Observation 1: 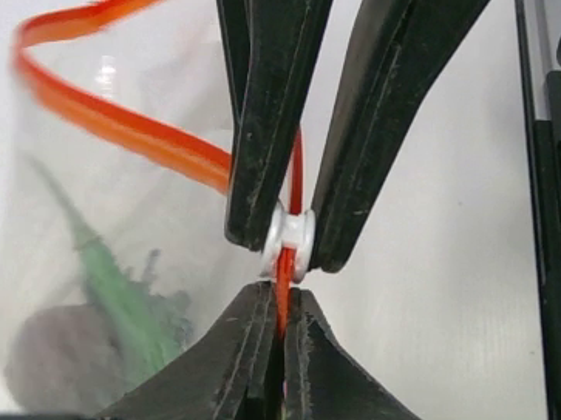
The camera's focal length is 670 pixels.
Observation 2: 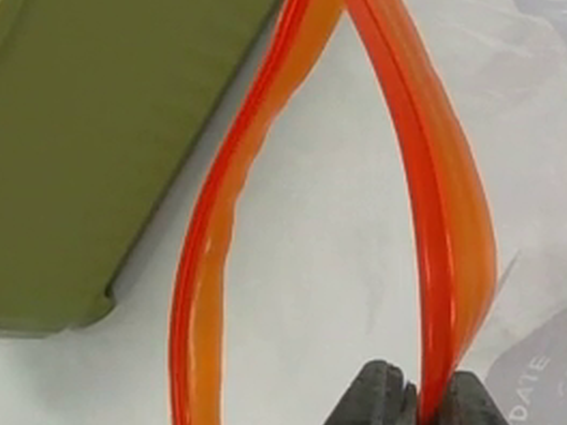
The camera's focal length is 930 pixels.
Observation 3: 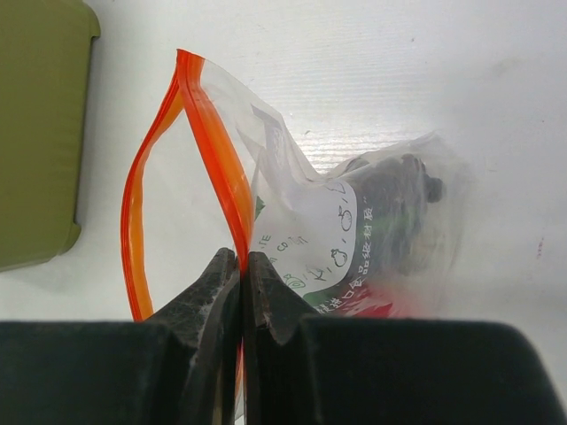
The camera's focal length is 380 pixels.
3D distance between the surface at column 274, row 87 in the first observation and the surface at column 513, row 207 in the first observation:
386 mm
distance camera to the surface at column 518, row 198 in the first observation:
477 mm
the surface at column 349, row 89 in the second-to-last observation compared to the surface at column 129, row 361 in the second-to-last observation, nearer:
The surface at column 349, row 89 in the second-to-last observation
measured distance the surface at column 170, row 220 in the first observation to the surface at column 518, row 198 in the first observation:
250 mm
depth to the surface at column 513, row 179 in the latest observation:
309 mm
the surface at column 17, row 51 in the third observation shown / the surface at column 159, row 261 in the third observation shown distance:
254 mm
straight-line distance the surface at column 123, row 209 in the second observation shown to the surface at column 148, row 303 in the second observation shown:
69 mm
